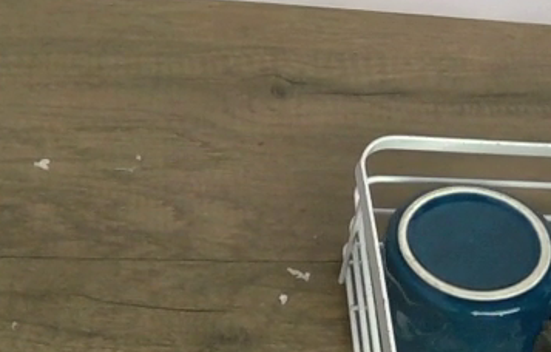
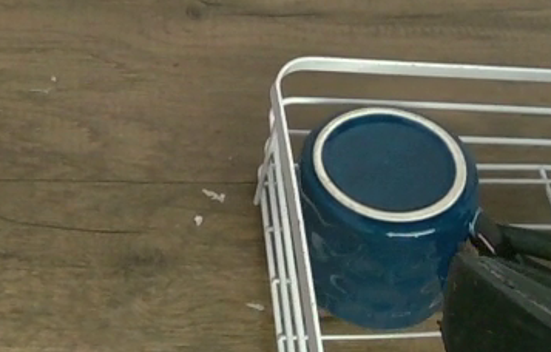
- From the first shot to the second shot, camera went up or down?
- down
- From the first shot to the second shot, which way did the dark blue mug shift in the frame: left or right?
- left
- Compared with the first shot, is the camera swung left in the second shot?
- no
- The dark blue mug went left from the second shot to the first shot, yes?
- no
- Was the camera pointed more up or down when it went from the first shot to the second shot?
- down
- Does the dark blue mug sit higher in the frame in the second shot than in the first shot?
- yes
